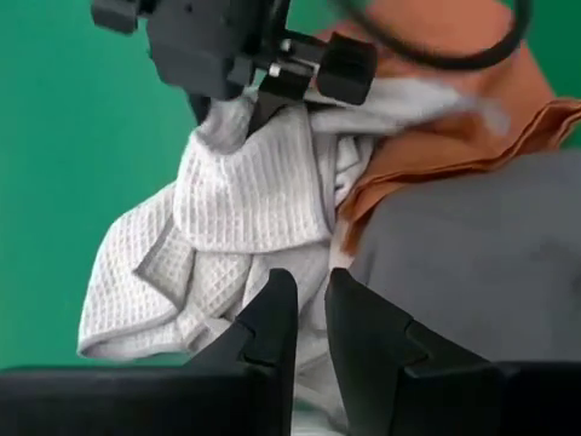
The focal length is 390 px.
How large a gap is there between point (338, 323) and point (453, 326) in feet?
0.569

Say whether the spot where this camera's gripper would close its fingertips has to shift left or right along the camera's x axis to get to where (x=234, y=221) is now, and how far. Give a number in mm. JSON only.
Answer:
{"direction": "left", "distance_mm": 47}

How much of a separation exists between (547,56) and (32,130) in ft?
1.576

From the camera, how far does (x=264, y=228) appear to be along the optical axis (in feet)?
0.949

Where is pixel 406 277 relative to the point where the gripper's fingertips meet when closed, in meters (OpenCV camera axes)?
(0.067, 0.017, 0.139)

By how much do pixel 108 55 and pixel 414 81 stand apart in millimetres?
294

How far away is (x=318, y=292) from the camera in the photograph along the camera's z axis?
0.290 metres

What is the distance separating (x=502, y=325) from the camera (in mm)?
228

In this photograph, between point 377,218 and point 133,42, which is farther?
point 133,42

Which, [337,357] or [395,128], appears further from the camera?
[395,128]

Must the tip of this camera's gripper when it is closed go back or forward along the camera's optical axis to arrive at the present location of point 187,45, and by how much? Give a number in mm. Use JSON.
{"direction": "forward", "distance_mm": 75}

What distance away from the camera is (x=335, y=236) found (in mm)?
284

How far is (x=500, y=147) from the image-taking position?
0.289 metres

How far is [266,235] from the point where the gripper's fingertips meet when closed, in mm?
180

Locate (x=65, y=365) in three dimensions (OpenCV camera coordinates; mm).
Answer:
(-186, 122, 312)

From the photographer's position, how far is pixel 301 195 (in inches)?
11.28

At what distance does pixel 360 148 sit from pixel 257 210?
9.1cm

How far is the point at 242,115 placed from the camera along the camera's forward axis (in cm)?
26.7

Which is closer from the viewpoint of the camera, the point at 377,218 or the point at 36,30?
the point at 377,218

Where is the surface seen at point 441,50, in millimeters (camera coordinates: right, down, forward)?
(127, -142, 337)

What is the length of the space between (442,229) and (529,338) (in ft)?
0.250

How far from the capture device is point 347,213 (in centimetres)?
28.9

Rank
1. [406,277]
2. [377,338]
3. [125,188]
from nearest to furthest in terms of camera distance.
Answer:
[377,338] < [406,277] < [125,188]

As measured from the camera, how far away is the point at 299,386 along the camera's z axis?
0.281 metres

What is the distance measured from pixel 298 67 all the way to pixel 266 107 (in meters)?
0.042

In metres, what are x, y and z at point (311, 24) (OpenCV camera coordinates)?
(0.019, -0.183, 0.372)

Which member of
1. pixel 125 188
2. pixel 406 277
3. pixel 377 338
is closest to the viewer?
pixel 377 338
